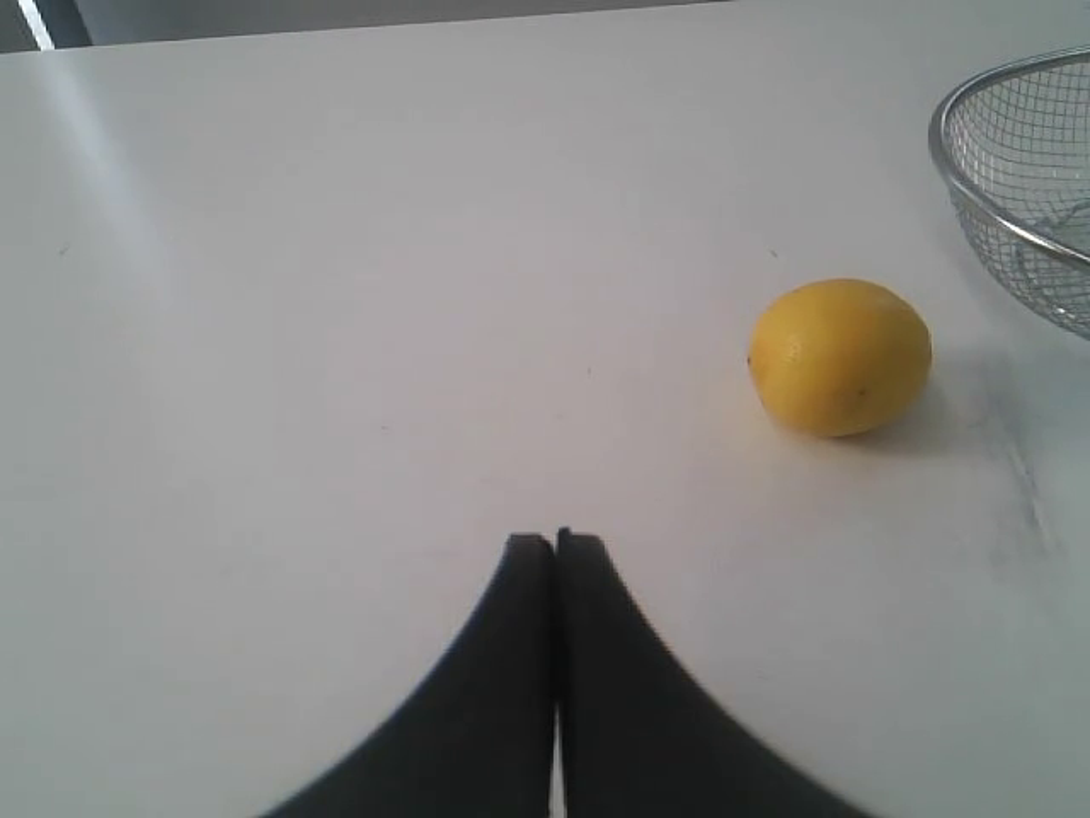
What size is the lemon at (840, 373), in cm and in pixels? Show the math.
Physical span ~ 5.6 cm
Endpoints: (840, 278), (840, 437)
Span in the image = 437 - 278 = 159 px
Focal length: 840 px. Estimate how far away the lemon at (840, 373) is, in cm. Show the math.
Distance from the camera = focal length * physical span / span in the image = 840 * 5.6 / 159 = 29.6 cm
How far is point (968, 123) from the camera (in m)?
0.391
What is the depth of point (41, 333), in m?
0.380
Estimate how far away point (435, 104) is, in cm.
55.5
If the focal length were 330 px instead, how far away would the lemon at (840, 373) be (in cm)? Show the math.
Distance from the camera = focal length * physical span / span in the image = 330 * 5.6 / 159 = 11.6 cm
